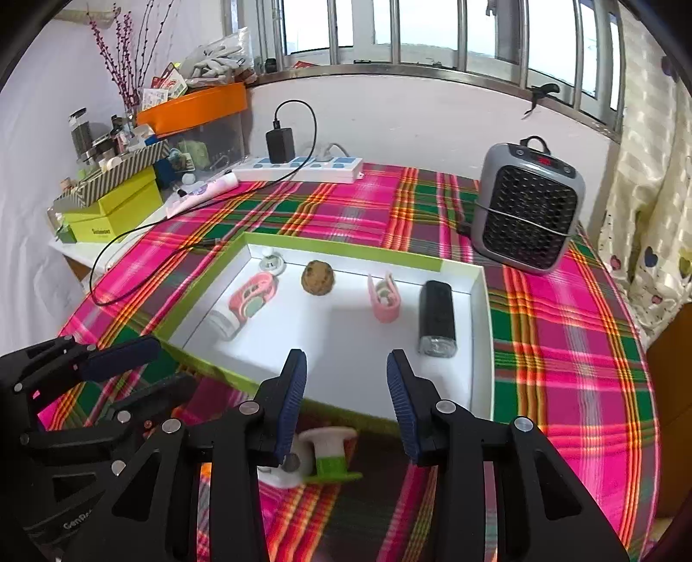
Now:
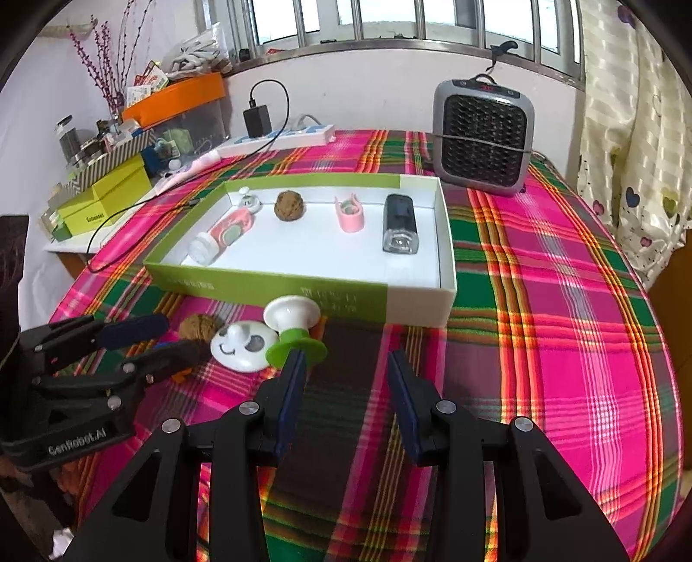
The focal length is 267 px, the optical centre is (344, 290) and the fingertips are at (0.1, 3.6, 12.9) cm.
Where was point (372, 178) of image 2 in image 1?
[410, 257]
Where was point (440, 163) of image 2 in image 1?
[481, 237]
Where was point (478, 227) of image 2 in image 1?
[511, 320]
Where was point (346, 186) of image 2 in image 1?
[381, 261]
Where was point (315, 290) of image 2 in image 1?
[354, 418]
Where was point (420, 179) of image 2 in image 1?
[462, 266]
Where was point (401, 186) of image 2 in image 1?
[441, 271]
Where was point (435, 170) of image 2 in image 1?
[473, 241]
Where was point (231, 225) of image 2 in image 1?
[252, 296]
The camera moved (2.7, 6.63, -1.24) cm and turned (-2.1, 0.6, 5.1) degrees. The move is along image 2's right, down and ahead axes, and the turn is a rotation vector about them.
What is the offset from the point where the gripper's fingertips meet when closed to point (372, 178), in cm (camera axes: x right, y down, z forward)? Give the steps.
Same point in image 1: (410, 257)
Lens distortion: too large to triangulate
Depth by eye: about 23.9 cm
Right of the camera: about 2.7 cm
Down from the camera: about -10.7 cm
From the fingertips = (right, down, depth) - fingertips = (2.7, -10.7, 23.9) - (0.1, 3.6, 12.9) = (2.6, -14.3, 11.0) cm
If I closed now, would that point be between the fingertips? no
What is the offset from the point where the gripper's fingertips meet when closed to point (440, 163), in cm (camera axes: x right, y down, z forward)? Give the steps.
Same point in image 1: (481, 237)
Lens distortion: too large to triangulate
Depth by eye: about 26.7 cm
Right of the camera: about 11.1 cm
Down from the camera: about -14.6 cm
From the fingertips = (right, down, depth) - fingertips = (11.1, -14.6, 26.7) - (0.1, 3.6, 12.9) = (11.0, -18.2, 13.8) cm
If I closed now, would that point be between the fingertips? no
